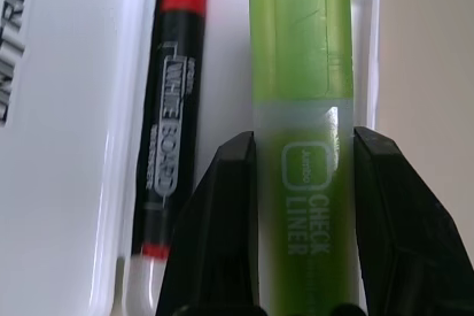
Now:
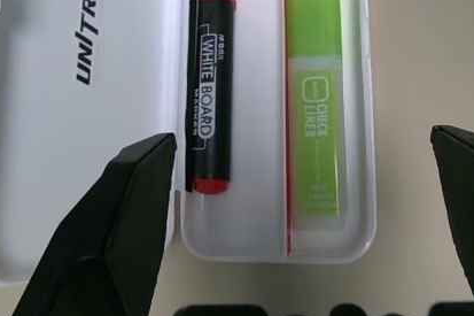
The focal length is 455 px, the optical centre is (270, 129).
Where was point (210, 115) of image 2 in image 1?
[172, 165]
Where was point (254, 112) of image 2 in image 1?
hidden
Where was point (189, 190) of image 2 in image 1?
[136, 255]
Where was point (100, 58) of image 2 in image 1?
[23, 87]
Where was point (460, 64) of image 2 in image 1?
out of view
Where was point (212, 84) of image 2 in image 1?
[177, 124]
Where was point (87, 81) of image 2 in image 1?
[3, 119]
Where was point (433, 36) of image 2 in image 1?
[453, 86]
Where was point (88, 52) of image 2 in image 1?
[7, 80]
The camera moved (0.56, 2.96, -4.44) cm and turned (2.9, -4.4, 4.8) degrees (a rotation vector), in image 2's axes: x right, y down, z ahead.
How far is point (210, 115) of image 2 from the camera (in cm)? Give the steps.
Match in image 1: (172, 165)
Lens distortion: small
Corrected for the turn = (172, 165) rotated by (-2.9, 4.4, -4.8) degrees = (212, 194)
Disparity in y = 194 - 115 = 79 px
Pixels from centre = 194 - 129 = 65 px
Depth = (focal length × move down - pixels from centre × move ahead) / disparity = (455 × 2.96 - 65 × (-4.44)) / 79 = (1346.8 - (-288.6)) / 79 = 1635.4 / 79 = 20.7 cm
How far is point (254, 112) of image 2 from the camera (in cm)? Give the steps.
Match in image 1: hidden, so can't triangulate
Depth ≈ 21.6 cm
